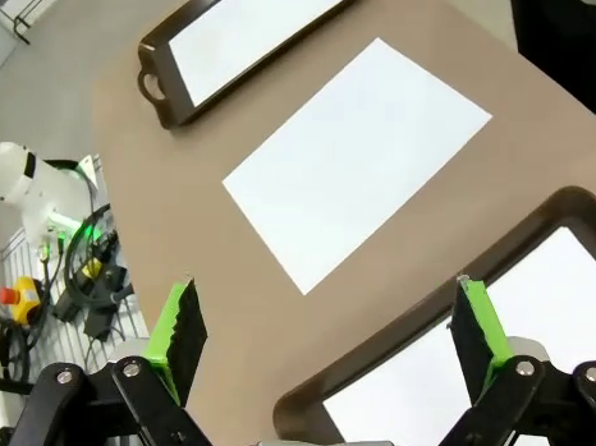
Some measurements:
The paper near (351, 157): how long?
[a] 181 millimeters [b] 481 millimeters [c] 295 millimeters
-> [c] 295 millimeters
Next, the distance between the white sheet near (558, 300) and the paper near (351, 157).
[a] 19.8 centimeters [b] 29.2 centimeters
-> [b] 29.2 centimeters
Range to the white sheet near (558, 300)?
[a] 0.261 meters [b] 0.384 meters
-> [b] 0.384 meters
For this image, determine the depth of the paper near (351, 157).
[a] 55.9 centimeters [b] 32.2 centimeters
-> [a] 55.9 centimeters
